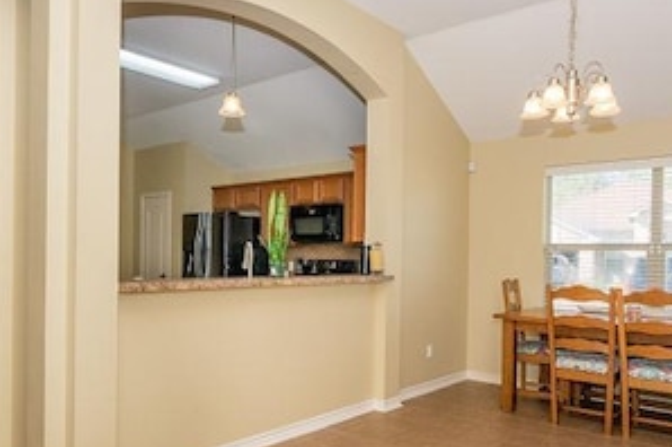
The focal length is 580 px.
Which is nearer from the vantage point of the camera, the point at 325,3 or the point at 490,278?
the point at 325,3

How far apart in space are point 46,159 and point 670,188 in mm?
4800

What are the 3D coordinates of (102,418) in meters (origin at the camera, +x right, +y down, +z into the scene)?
(-1.15, 0.96, 2.72)

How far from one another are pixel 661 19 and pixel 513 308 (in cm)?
236

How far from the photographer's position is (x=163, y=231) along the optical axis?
8916 mm

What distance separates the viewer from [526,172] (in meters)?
5.74

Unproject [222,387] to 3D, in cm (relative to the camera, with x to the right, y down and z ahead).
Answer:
(-71, 101, 346)

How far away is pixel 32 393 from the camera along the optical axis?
8.98ft

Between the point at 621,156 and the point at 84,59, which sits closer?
the point at 84,59

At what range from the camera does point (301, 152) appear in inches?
299

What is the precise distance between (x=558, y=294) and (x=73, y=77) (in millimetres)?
3507

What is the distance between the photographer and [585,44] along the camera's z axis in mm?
4684

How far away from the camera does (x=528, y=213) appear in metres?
5.71

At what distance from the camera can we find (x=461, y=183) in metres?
5.90

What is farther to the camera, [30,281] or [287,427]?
[287,427]

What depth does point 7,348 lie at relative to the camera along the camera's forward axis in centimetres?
308

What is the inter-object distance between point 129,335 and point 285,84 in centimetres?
417

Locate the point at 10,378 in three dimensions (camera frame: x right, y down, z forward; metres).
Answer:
(-1.80, 0.86, 3.06)

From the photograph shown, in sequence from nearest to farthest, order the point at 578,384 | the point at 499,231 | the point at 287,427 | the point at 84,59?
1. the point at 84,59
2. the point at 287,427
3. the point at 578,384
4. the point at 499,231

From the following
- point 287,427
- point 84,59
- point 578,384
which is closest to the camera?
point 84,59

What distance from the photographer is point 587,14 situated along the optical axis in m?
4.46

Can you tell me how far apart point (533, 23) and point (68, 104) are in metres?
3.50

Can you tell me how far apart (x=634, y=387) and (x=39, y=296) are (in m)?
3.90
